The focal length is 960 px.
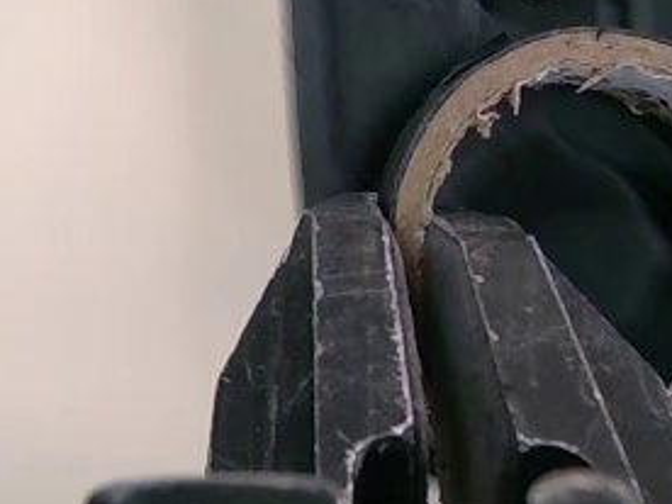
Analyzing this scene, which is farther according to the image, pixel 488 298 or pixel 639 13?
pixel 639 13

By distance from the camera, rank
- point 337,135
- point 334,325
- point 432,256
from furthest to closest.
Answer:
point 337,135, point 432,256, point 334,325

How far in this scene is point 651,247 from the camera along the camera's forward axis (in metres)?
0.128

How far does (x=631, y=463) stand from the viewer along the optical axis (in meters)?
0.064

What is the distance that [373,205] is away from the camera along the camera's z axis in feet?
0.367

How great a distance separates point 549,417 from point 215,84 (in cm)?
9.9

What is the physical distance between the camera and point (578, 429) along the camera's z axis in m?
0.065

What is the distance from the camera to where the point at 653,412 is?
0.068 m

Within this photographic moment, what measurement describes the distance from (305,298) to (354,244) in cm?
1.3

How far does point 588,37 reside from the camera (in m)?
0.116

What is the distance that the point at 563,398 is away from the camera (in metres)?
0.068

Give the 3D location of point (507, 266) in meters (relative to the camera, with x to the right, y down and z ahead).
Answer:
(0.015, 0.001, 0.085)

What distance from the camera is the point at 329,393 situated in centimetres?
6.7

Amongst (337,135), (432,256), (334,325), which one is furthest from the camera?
(337,135)

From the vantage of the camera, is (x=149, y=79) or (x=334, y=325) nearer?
(x=334, y=325)

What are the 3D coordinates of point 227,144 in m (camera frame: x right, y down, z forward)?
(-0.017, -0.017, 0.150)

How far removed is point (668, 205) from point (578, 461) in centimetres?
7.6

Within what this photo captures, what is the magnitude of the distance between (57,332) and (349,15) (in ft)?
0.216

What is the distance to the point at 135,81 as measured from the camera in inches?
5.97

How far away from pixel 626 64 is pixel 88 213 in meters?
0.083

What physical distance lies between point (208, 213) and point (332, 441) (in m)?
0.090

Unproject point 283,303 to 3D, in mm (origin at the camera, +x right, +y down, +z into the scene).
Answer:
(-4, 4, 81)

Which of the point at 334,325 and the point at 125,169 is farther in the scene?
the point at 125,169
